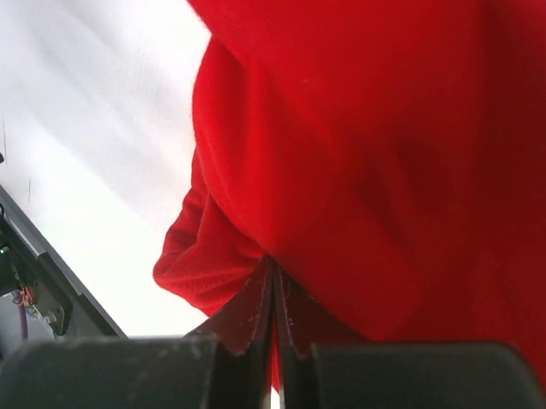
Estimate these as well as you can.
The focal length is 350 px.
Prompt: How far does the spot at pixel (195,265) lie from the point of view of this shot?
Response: 15.1 cm

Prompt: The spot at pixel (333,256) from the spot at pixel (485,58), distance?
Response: 8.0 cm

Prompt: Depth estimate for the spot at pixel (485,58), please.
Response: 10.0 cm

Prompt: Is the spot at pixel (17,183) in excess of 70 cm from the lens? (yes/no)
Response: No

